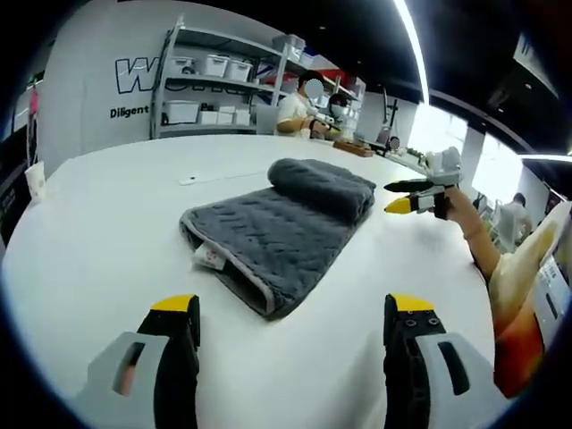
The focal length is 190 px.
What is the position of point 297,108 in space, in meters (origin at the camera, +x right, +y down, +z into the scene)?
(0.065, -0.878, 1.403)

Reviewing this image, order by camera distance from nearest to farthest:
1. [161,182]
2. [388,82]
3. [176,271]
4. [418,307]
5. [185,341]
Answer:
[185,341] → [418,307] → [176,271] → [161,182] → [388,82]

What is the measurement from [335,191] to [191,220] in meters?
0.20

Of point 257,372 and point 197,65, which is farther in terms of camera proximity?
point 197,65

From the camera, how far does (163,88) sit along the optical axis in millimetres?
1181

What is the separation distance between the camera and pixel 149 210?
0.733ft

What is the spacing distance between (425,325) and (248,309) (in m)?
0.13

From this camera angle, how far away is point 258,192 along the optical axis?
1.043ft

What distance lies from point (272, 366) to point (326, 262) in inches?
4.81

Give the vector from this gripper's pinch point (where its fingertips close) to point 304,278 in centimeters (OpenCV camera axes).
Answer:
(1.6, 0.9, 4.3)

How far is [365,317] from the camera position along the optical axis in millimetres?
149

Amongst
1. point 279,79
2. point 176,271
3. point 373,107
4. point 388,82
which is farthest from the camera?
point 373,107

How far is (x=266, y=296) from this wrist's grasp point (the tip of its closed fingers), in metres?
0.02

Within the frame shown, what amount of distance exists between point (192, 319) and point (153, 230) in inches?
6.40

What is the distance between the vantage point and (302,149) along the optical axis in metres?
0.89

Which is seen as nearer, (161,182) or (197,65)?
(161,182)

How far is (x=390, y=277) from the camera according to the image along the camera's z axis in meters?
0.20

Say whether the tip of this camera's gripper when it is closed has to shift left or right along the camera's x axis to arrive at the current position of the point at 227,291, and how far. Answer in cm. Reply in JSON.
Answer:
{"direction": "left", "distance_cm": 5.2}

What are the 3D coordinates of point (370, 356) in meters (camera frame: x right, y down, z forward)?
(0.067, 0.117, 0.113)

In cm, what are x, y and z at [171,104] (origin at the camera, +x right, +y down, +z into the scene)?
(-129.1, -120.2, 151.0)

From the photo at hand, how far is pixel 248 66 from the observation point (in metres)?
1.72

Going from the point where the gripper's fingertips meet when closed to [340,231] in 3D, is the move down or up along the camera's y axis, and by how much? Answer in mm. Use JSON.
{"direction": "up", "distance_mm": 26}

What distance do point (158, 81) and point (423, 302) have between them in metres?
2.64

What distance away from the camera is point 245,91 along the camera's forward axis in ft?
8.18

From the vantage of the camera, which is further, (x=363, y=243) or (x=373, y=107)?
(x=373, y=107)

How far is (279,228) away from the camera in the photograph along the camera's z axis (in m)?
0.23

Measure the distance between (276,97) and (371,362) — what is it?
2.69m
